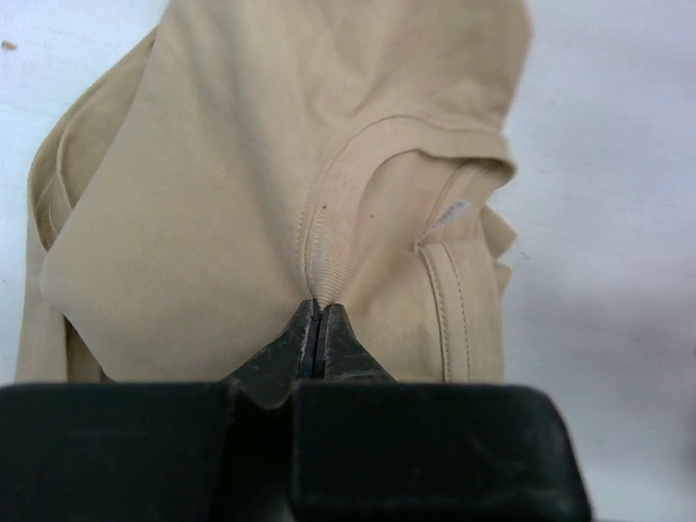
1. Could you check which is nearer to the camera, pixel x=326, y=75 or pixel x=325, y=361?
Pixel x=325, y=361
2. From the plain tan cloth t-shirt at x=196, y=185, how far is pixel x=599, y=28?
27 centimetres
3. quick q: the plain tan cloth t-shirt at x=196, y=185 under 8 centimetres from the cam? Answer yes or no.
No
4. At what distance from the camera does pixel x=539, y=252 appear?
26 centimetres
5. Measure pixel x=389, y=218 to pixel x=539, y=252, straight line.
12 centimetres
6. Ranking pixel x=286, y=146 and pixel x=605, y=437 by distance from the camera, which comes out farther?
Pixel x=605, y=437
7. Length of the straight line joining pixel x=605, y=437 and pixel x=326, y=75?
27 centimetres
